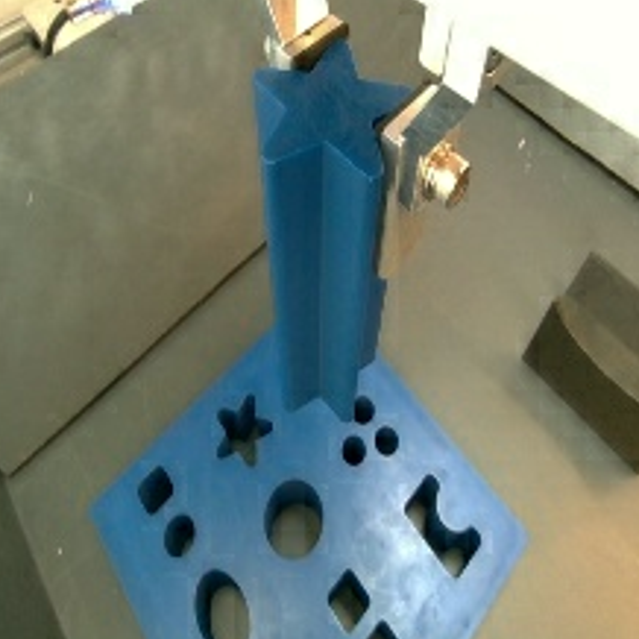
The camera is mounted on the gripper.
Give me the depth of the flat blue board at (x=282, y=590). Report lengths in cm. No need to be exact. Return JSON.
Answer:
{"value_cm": 32}
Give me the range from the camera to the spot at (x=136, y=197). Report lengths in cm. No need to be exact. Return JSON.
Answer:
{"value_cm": 43}
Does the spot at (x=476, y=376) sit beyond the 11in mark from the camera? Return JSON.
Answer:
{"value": true}
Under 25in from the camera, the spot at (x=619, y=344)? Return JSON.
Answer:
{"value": true}
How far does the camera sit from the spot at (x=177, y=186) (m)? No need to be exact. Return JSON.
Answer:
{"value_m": 0.44}
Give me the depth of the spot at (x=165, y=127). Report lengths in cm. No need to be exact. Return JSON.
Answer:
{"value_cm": 43}
